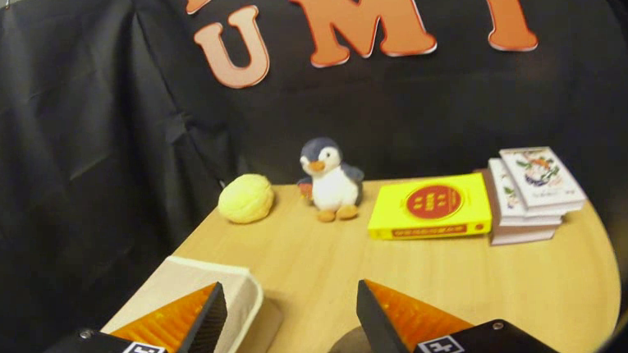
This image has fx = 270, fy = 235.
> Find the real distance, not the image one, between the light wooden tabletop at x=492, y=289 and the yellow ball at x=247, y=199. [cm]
65.9 centimeters
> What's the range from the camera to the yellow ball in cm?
75.9 centimeters
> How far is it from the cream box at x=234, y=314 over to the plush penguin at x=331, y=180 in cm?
45.4 centimeters
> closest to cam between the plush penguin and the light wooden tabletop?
the light wooden tabletop
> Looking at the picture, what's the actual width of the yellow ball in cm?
18.2 centimeters
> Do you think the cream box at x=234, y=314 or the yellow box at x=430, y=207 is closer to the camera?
the cream box
